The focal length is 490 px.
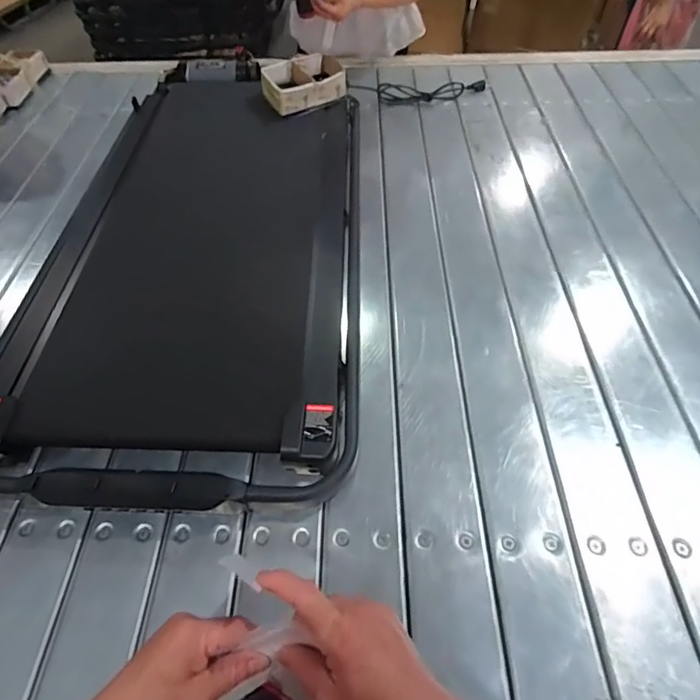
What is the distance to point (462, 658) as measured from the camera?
0.579 meters

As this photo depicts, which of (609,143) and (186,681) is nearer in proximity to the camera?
(186,681)

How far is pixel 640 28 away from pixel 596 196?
1.254 metres

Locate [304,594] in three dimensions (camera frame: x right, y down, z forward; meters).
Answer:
(-0.031, 0.159, 0.350)

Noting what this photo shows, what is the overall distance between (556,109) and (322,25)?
2.380 feet

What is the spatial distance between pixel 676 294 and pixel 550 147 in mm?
469

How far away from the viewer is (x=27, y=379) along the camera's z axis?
0.701 m

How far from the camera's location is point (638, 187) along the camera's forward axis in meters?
1.047

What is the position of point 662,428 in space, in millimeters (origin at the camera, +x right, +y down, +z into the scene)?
(436, 103, 727)

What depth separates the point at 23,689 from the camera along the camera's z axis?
0.560 m

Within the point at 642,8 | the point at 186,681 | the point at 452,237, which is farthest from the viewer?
the point at 642,8

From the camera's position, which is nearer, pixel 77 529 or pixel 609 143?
pixel 77 529

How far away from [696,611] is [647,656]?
3.41 inches

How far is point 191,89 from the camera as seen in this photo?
1146 millimetres

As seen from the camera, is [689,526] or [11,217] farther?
[11,217]

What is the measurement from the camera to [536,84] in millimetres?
1320

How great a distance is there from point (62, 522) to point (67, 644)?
0.139 metres

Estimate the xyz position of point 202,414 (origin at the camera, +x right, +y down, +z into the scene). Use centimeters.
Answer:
(-21.7, 8.9, 73.0)

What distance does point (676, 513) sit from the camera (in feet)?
2.213

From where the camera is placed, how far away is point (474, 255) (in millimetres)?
955

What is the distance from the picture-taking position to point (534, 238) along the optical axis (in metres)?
0.977

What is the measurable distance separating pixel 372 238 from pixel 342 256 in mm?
131

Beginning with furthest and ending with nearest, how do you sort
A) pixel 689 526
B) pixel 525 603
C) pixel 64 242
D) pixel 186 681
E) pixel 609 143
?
pixel 609 143
pixel 64 242
pixel 689 526
pixel 525 603
pixel 186 681
